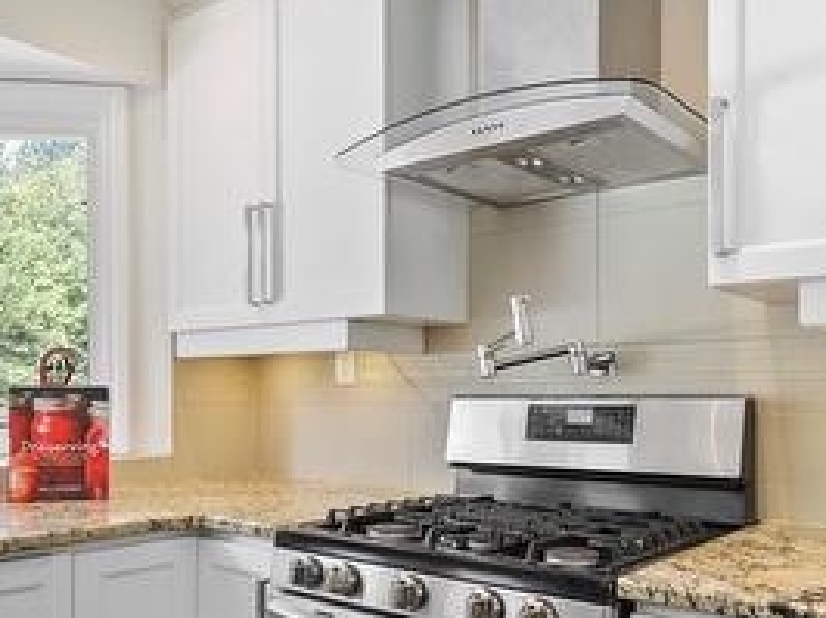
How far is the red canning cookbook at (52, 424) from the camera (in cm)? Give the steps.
Edges: (58, 346), (58, 499)
Physical size ≈ 39.0 cm
Apparent size = 499 − 346 = 153 px
Focal length ≈ 840 px
Distance from the camera = focal length × physical size ÷ apparent size = 840 × 39.0 ÷ 153 = 214.1 cm
